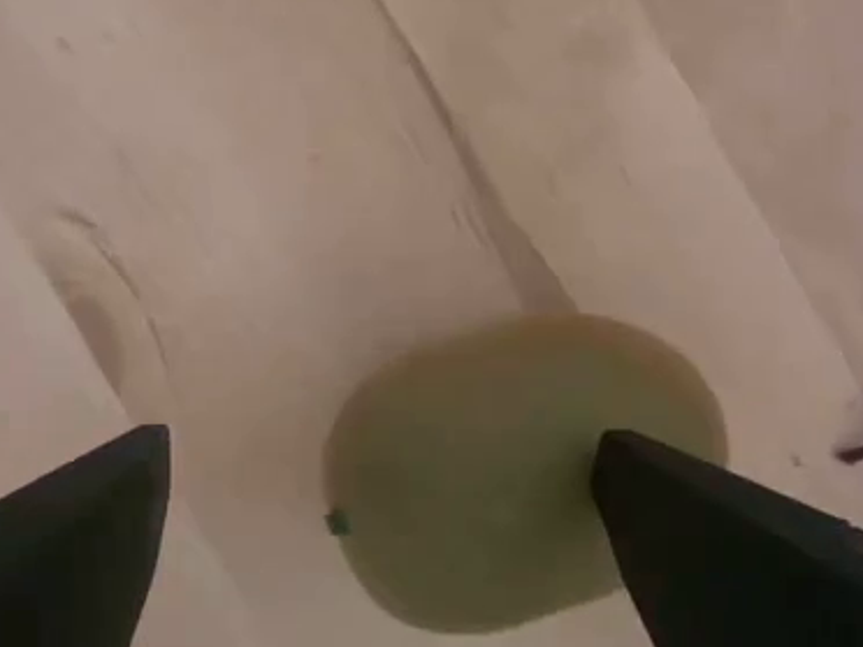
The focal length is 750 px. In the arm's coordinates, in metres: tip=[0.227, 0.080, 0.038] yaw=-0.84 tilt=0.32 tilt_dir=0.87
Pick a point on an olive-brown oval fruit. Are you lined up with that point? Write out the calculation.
Olive-brown oval fruit: pixel (513, 481)
Where the gripper would land: (394, 418)
Offset right in the image ≈ 0.020 m
Offset up in the image ≈ -0.009 m
Image right, in the arm's axes = (cos(yaw), sin(yaw)) = (cos(-0.84), sin(-0.84)) = (0.667, -0.745)
Image up, in the arm's axes = (-sin(yaw), cos(yaw)) = (0.745, 0.667)
Move = offset right * image right + offset up * image up = 0.020 * (0.667, -0.745) + (-0.009) * (0.745, 0.667) = (0.007, -0.021) m
New position = tip + move = (0.227, 0.080) + (0.007, -0.021) = (0.234, 0.059) m
Length of the move = sqrt(0.007^2 + (-0.021)^2) = 0.022 m
Lined up (within 0.02 m)? 0.022 >= 0.02, so no
